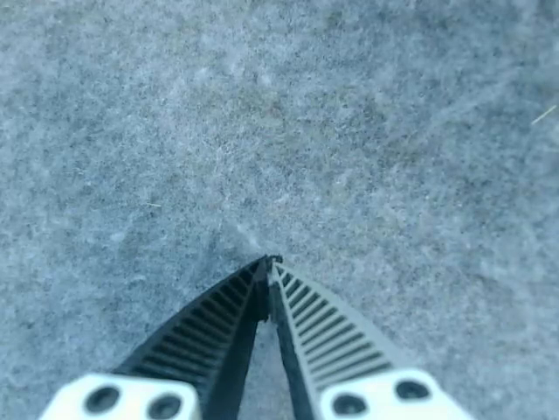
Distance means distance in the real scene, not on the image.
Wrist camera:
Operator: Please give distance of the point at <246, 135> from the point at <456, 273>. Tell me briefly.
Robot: Just about 8.4 cm.
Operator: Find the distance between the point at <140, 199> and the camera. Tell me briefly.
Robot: I'd say 14.8 cm.
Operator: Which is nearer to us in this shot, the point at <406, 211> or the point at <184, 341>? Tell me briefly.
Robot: The point at <184, 341> is nearer.
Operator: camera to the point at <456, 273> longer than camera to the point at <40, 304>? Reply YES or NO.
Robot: NO.
